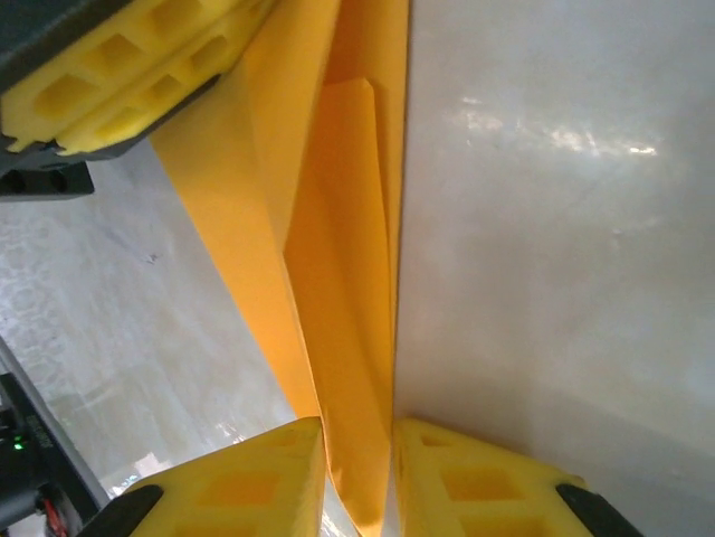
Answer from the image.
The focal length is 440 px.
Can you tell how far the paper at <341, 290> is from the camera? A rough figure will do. Roughly 9 centimeters.
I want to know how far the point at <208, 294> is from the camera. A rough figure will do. The depth is 13 centimeters.
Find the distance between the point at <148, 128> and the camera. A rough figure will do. That's 10 centimeters.
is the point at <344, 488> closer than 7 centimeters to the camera no
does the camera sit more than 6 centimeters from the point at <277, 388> yes
